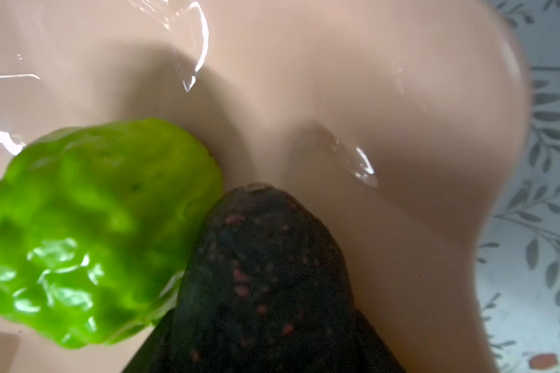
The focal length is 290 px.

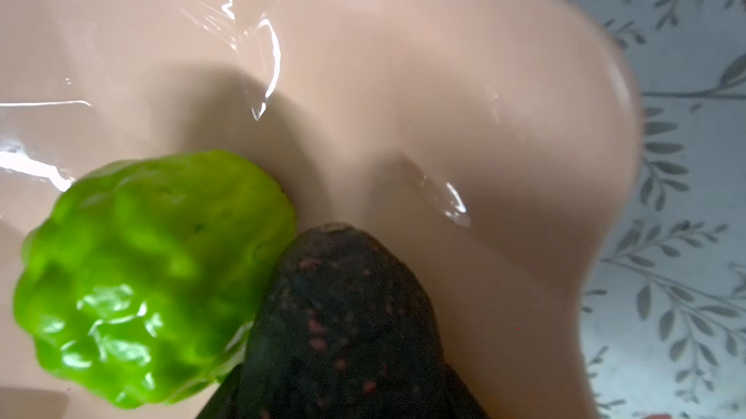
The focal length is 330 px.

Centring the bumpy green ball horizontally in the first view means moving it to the right.
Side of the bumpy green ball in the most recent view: left.
